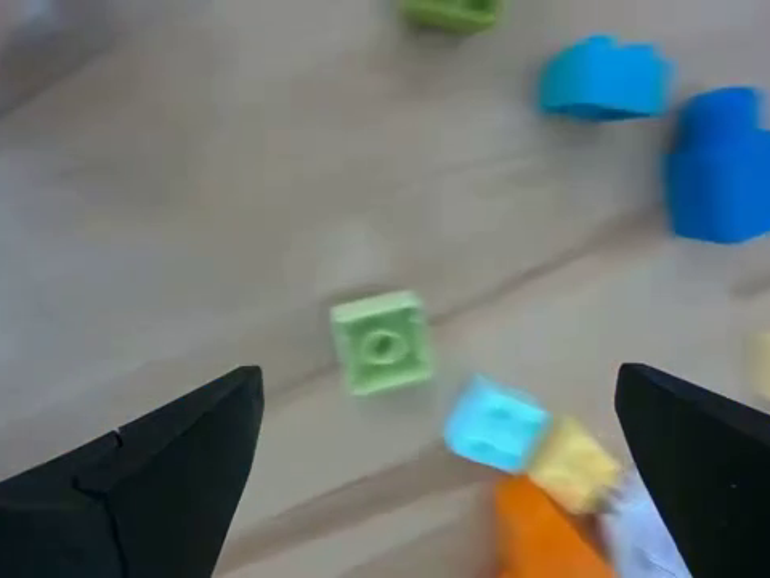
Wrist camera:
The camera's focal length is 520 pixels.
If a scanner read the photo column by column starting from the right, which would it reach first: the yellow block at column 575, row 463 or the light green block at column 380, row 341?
the yellow block

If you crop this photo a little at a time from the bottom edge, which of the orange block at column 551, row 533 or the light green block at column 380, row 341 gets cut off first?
the orange block

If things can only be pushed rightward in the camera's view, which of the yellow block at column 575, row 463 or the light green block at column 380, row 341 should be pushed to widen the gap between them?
the yellow block

